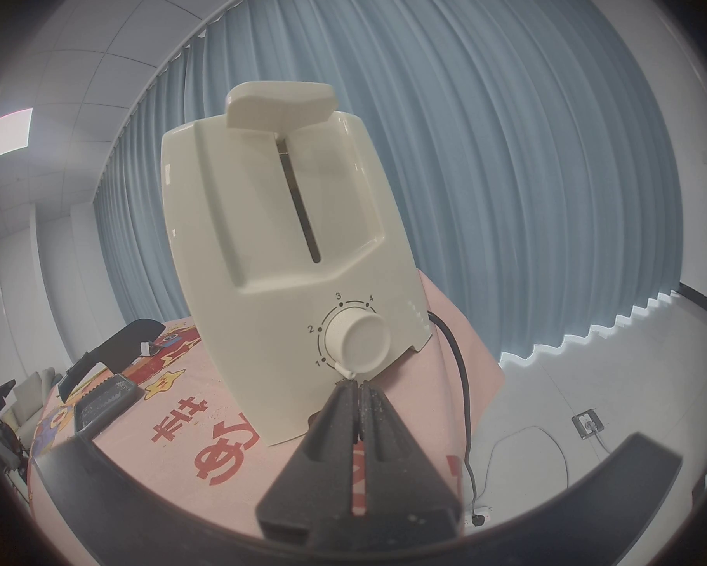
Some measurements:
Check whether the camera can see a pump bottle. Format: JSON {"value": false}
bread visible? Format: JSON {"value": false}
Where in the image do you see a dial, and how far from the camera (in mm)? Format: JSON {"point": [356, 342], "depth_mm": 85}
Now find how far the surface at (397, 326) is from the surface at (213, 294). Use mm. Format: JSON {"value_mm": 94}
